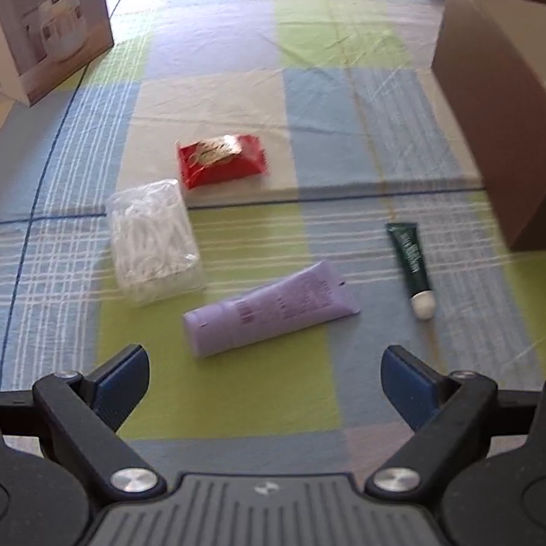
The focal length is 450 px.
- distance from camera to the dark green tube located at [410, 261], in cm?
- Estimated at 30.7 cm.
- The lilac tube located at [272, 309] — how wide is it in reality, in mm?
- Probably around 33 mm.
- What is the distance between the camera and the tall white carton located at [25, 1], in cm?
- I'd say 33.9 cm.
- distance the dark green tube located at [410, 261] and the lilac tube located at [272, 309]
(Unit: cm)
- Looks like 10.9 cm.
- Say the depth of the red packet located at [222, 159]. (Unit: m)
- Close to 0.336 m.
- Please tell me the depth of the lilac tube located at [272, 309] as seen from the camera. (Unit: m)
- 0.270 m from the camera.
